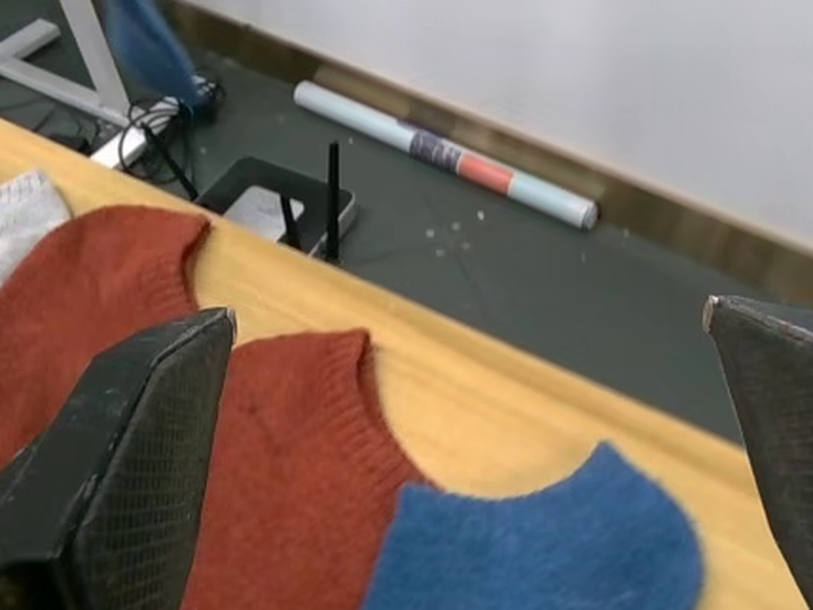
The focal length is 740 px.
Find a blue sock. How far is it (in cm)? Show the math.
Pixel: (550, 595)
Edge pixels: (374, 574), (702, 574)
Apparent size = 702 − 374 = 328 px
Actual size ≈ 9.5 cm
Depth = focal length × actual size / apparent size = 740 × 9.5 / 328 = 21.4 cm
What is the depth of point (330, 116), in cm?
136.6
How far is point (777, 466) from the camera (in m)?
0.087
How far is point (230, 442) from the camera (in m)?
0.254
